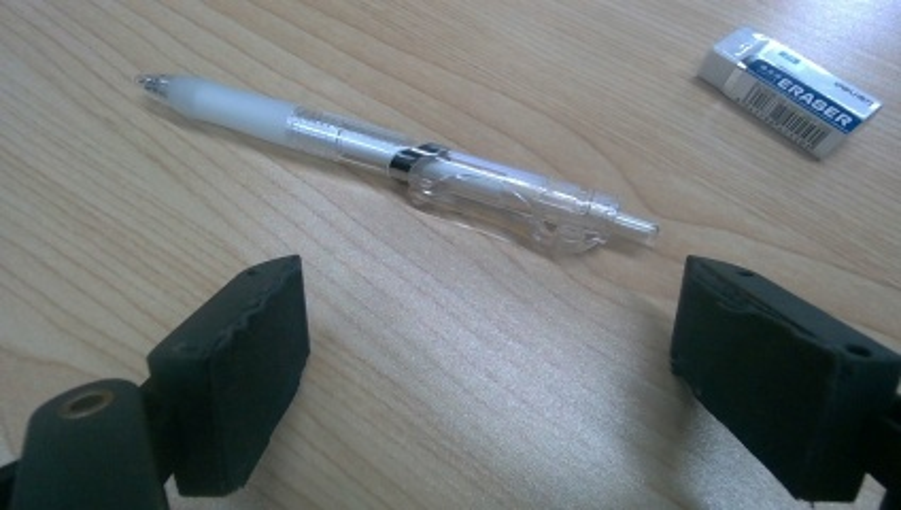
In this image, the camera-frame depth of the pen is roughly 117 millimeters.
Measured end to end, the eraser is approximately 42 millimeters.
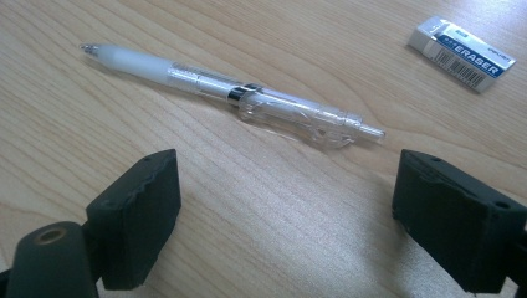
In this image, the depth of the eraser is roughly 125 millimeters.
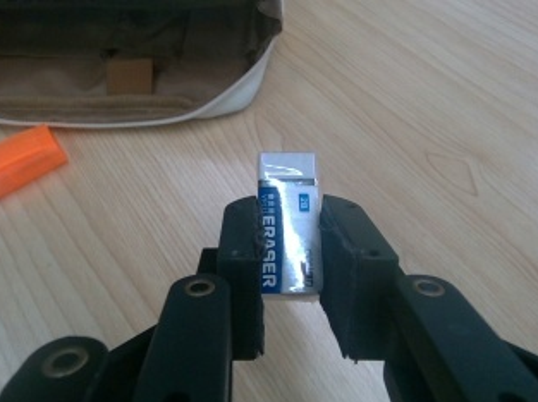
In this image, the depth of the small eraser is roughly 89 millimeters.
